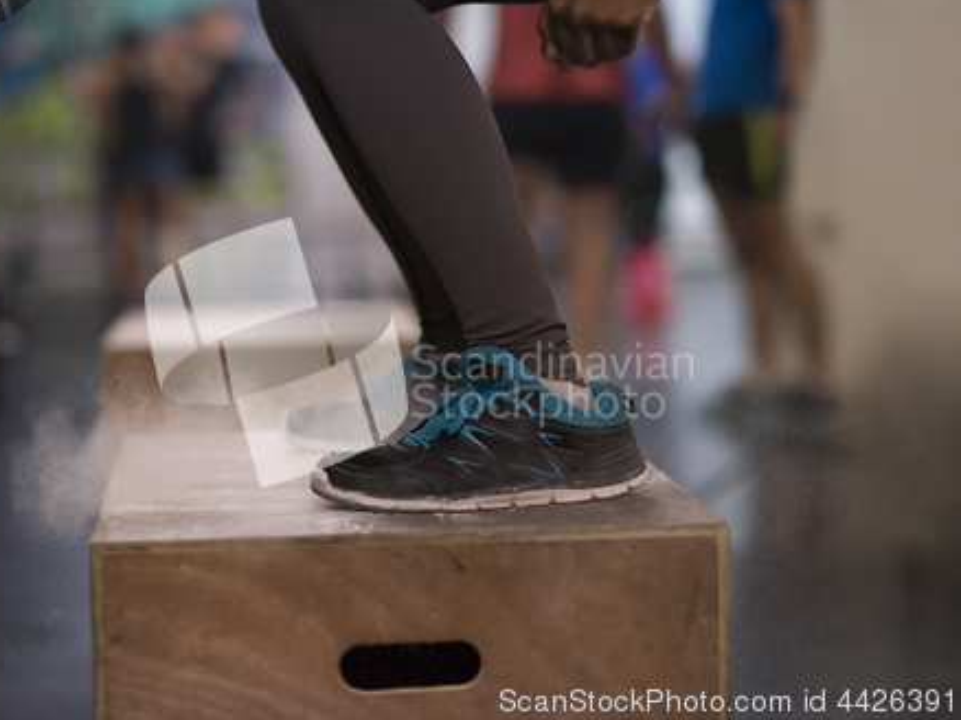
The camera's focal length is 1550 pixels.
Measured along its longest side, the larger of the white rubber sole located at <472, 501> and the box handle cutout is the white rubber sole.
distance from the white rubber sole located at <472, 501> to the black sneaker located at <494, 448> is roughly 5 centimetres
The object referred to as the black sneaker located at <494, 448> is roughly 27 centimetres long.
